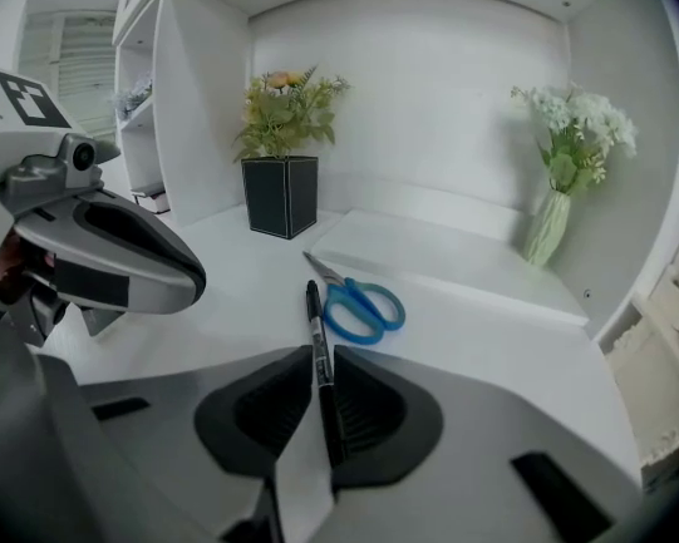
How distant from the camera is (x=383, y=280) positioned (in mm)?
215

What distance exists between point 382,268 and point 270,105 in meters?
0.326

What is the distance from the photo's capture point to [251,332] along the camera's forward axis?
14.5 centimetres

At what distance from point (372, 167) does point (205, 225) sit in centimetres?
35.8

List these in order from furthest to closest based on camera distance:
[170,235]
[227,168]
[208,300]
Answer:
[227,168]
[208,300]
[170,235]

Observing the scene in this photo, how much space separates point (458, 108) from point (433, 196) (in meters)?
0.174

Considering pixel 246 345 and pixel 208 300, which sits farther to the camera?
pixel 208 300

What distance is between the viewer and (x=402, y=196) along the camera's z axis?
0.353 m

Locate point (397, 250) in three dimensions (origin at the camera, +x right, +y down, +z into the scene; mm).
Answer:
(78, -28, 250)

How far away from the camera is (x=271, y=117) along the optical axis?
25.9cm

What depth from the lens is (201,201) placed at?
1.070 ft

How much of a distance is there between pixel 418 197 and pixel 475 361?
306mm

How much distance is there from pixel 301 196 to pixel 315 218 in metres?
0.072

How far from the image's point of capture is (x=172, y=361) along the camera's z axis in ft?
0.358

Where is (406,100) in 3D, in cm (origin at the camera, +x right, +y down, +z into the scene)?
(13.0, -31.0, 26.4)

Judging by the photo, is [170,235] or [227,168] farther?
[227,168]

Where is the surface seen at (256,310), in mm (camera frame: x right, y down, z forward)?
(-76, 37, 166)

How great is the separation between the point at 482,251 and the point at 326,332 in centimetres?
28.3

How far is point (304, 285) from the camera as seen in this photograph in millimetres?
201

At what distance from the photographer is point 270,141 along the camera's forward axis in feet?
0.946

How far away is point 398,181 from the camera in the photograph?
13.74 inches

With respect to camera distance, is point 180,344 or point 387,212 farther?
point 387,212

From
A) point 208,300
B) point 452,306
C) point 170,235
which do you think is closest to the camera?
point 170,235
